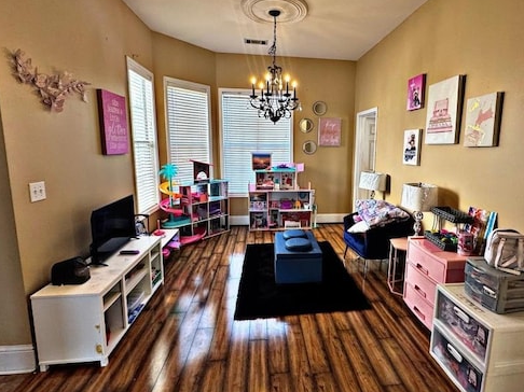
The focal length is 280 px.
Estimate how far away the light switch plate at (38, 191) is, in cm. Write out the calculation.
Endpoints: (36, 181), (38, 201)
Real size ≈ 13.2 cm
Apparent size = √((38 - 36)² + (201 - 181)²) = 20 px
Distance from the camera = focal length · real size / apparent size = 280 · 13.2 / 20 = 184.8 cm
